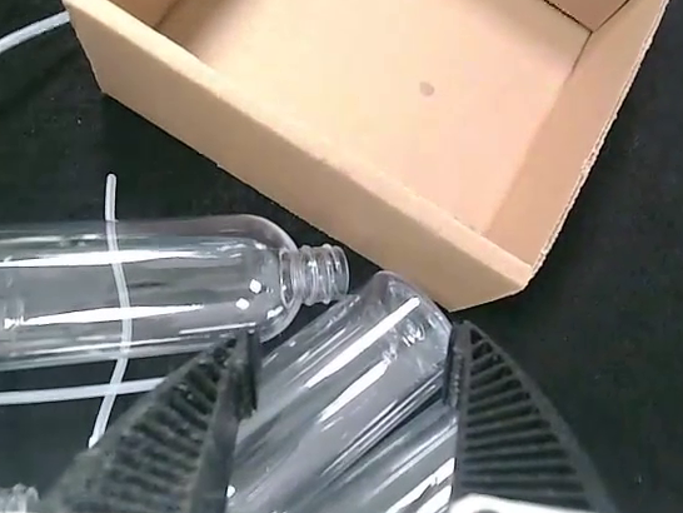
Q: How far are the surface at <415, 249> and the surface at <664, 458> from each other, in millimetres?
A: 131 mm
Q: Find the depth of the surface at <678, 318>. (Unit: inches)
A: 9.1 in
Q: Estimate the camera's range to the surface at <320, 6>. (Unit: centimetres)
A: 23.1 cm
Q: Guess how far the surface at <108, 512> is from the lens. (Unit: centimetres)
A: 8.0 cm
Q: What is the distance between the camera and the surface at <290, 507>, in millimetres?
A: 172 mm
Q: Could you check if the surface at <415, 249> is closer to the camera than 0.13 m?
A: no
